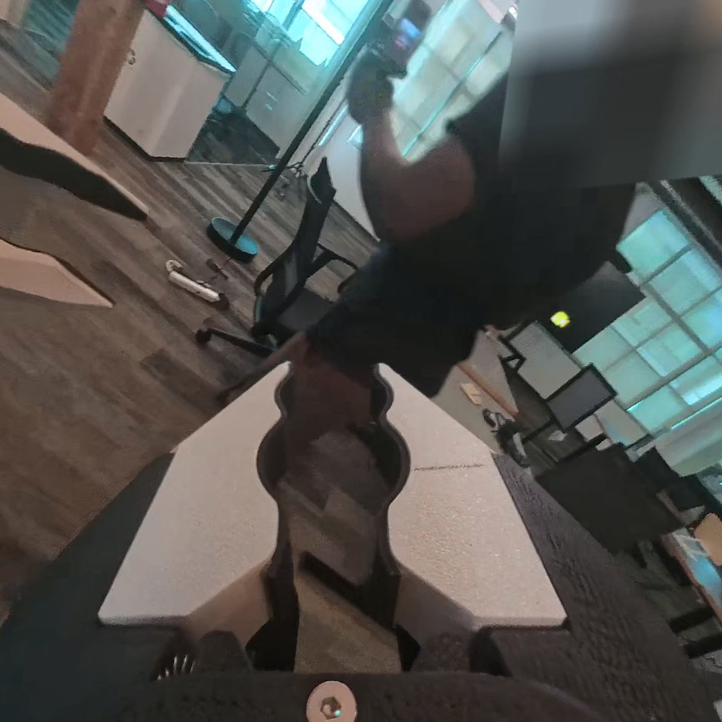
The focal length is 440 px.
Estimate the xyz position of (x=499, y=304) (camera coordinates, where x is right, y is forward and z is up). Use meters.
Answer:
(0.247, 0.826, 0.095)

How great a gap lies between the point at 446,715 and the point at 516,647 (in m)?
0.016

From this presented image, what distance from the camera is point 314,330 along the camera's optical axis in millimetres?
933

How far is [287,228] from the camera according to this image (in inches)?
172.84

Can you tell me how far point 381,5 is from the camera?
3665 millimetres

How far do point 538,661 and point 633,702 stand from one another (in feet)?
0.036

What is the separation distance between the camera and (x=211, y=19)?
451.3 centimetres

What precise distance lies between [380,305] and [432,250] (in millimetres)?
145

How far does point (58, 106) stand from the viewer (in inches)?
88.28

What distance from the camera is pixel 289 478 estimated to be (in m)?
1.877

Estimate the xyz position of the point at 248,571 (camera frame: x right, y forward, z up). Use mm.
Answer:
(-18, 66, -34)

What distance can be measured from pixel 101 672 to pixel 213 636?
0.048ft

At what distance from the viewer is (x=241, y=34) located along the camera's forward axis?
4.814 metres

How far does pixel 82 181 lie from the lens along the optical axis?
0.187 metres

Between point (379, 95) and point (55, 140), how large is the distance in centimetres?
68.4

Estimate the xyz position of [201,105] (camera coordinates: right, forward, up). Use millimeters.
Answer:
(-1180, 3334, 1821)

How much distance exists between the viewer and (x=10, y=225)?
8.15 inches
